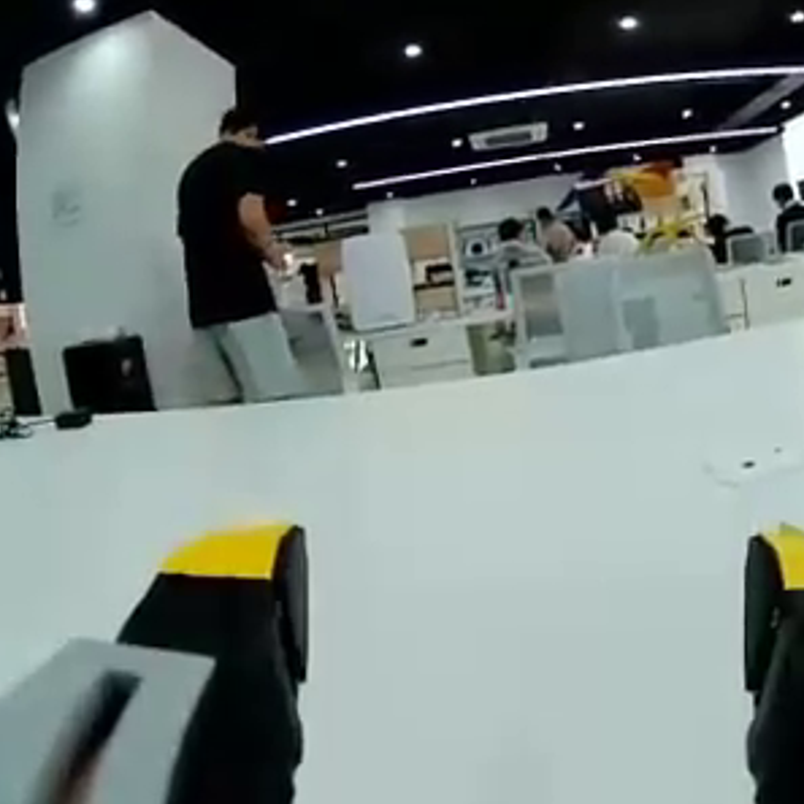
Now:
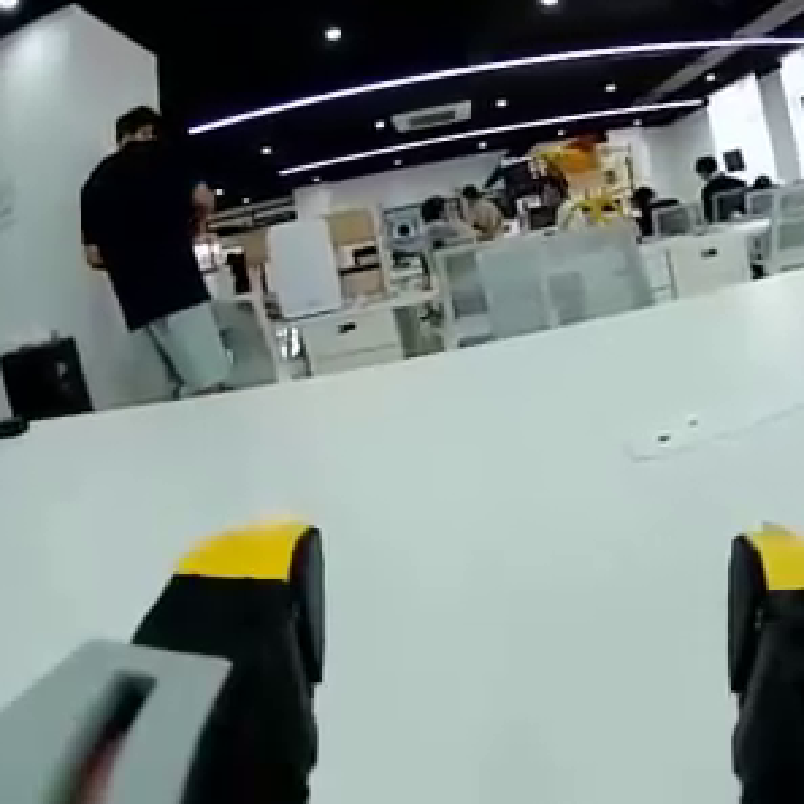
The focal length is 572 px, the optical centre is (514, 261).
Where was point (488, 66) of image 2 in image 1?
[565, 88]
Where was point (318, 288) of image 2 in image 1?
[391, 302]
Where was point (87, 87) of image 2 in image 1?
[164, 93]
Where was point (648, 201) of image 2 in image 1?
[722, 229]
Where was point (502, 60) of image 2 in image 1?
[578, 83]
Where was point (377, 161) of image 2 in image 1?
[453, 178]
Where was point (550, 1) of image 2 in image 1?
[628, 24]
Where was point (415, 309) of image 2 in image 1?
[487, 328]
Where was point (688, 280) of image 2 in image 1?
[762, 308]
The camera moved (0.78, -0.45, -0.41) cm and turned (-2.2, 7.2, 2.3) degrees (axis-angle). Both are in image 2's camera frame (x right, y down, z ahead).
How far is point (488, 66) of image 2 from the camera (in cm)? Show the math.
Match in image 1: (565, 88)
Lens distortion: too large to triangulate
Estimated depth ~ 494.6 cm
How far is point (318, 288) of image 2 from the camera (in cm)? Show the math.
Match in image 1: (391, 302)
Lens distortion: too large to triangulate
Estimated depth ~ 230.4 cm
